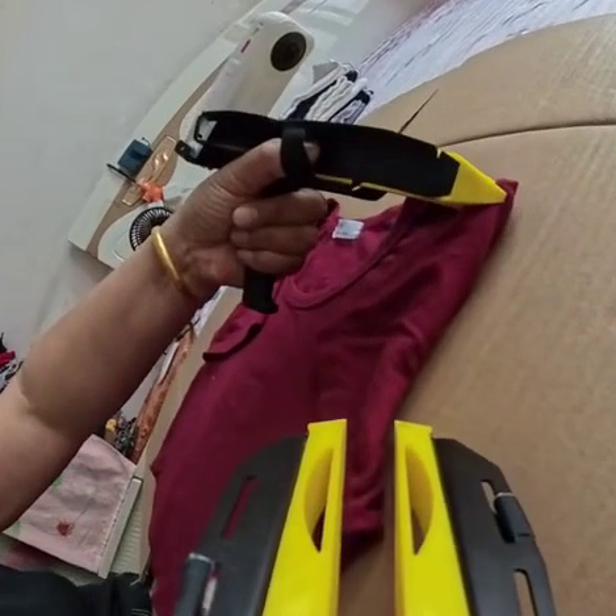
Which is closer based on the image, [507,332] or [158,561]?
[507,332]

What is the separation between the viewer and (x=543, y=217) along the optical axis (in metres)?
0.63

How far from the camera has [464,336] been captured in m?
0.63

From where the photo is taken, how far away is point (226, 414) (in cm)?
136.6

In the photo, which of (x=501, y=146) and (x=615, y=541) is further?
(x=501, y=146)

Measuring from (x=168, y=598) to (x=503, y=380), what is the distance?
5.036 ft

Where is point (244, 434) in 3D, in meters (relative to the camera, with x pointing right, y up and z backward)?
(-0.215, -0.399, -1.143)

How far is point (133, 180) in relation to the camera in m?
5.02

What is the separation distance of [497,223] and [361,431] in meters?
0.50

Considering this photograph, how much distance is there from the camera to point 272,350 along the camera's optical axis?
4.222 feet

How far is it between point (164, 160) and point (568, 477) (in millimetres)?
5740

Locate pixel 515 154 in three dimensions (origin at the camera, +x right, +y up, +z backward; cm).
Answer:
(48.9, 42.5, -82.5)

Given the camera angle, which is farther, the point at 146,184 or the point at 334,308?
the point at 146,184

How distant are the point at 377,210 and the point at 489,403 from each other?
2.883ft

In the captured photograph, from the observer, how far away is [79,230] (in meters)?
4.94

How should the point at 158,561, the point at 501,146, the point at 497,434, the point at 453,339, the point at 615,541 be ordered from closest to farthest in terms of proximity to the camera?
the point at 615,541
the point at 497,434
the point at 453,339
the point at 501,146
the point at 158,561

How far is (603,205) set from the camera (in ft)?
1.73

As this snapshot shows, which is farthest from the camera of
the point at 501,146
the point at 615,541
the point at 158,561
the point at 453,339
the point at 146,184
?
the point at 146,184

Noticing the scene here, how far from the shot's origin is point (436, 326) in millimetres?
668

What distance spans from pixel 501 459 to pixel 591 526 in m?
0.17

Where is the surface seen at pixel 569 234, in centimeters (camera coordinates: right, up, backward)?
(44.5, 16.5, -55.6)

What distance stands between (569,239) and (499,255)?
0.15 meters

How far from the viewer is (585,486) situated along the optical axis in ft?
1.02
